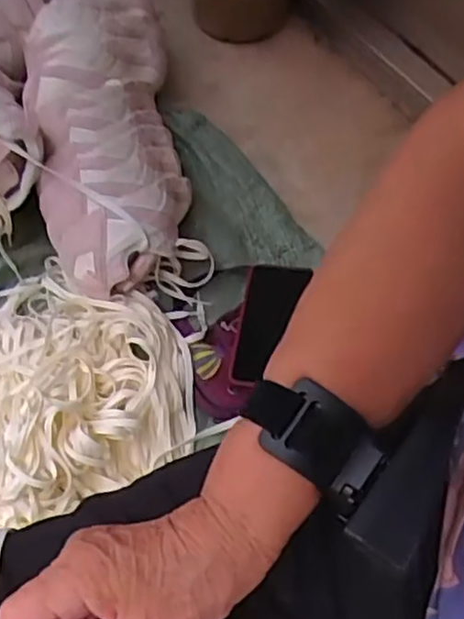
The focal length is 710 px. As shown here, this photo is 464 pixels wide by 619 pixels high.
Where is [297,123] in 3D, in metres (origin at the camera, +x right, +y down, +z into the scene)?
(0.099, -0.281, 1.109)

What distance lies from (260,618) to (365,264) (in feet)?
0.59

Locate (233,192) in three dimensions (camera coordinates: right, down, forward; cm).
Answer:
(0.1, -15.7, 97.6)

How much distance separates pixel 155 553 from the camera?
0.945 ft

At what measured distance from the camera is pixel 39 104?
2.976ft

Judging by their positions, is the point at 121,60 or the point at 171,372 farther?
the point at 121,60

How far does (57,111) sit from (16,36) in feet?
0.52

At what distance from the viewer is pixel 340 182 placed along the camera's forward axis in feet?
3.41

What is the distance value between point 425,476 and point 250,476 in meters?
0.08

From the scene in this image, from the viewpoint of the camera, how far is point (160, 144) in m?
0.94

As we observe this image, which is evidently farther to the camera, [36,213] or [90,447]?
[36,213]

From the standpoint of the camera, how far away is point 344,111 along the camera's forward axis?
3.678ft

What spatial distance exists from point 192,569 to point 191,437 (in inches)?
18.93

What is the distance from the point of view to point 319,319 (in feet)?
1.01

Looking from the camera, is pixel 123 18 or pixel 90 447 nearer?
pixel 90 447

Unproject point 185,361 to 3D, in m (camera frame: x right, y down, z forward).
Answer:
(-0.053, 0.060, 0.804)

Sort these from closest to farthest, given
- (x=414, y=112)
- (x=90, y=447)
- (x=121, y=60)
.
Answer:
(x=90, y=447)
(x=121, y=60)
(x=414, y=112)

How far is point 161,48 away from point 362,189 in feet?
1.20

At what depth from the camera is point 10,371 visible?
76.7 centimetres

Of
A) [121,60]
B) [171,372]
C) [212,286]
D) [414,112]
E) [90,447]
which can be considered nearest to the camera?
[90,447]

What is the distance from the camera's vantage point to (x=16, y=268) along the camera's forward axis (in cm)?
87.7

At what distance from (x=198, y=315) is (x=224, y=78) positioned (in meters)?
0.46

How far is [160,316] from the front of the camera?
826 mm
